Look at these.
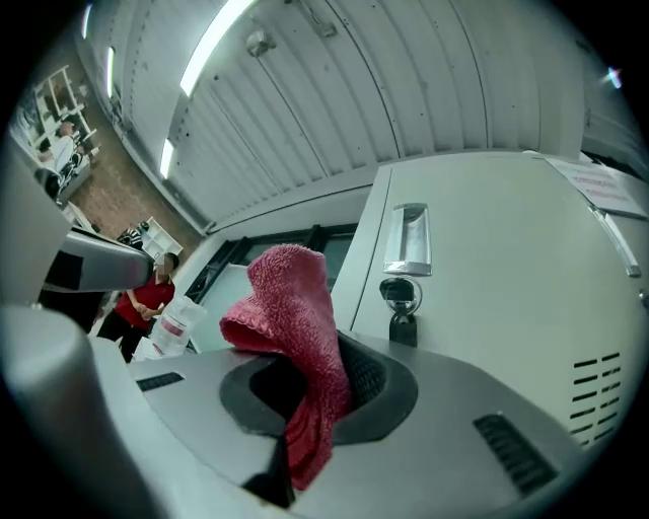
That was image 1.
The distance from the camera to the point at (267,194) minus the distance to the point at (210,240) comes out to -107 centimeters.
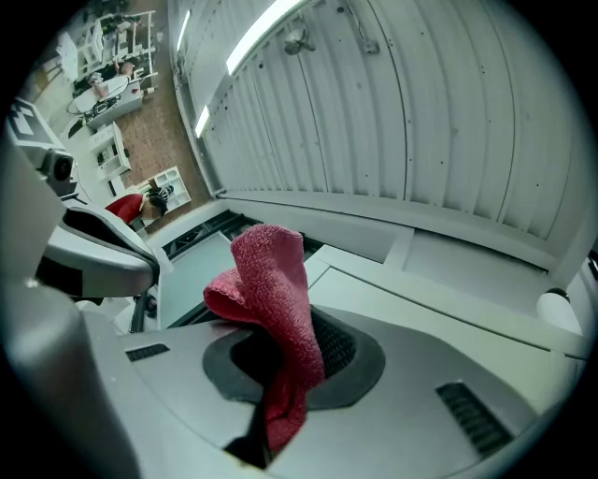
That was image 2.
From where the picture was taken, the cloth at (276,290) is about 6 centimeters away.
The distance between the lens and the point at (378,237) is 92 centimeters.
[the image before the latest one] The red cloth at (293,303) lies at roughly 7 centimeters from the camera.
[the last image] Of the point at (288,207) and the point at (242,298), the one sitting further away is the point at (288,207).
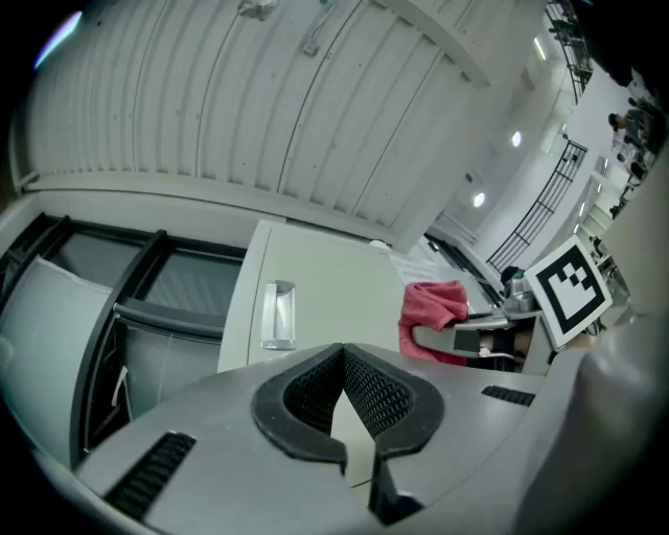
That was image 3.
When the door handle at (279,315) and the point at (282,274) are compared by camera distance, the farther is the point at (282,274).
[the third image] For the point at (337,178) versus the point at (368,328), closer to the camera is the point at (368,328).
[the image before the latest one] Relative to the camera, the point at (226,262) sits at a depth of 160 centimeters.
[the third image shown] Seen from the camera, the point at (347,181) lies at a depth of 127 centimeters.
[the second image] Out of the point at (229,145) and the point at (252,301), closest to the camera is the point at (252,301).
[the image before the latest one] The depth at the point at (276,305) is 6 centimeters.
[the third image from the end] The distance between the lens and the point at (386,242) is 16 centimeters.
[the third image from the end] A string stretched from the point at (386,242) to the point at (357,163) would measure 140 centimeters.
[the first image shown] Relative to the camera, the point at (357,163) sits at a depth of 126 centimeters.
